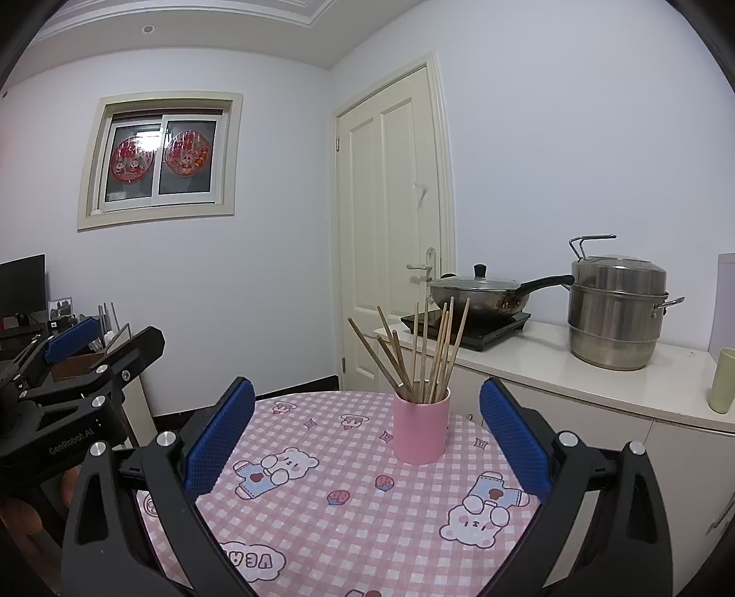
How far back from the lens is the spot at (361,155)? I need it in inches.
62.6 in
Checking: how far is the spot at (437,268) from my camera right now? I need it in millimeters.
1249 mm
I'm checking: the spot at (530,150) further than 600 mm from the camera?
yep
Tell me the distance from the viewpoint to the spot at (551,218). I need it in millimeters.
800 mm
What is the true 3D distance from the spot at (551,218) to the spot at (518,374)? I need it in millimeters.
623 mm
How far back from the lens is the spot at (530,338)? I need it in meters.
0.710 m
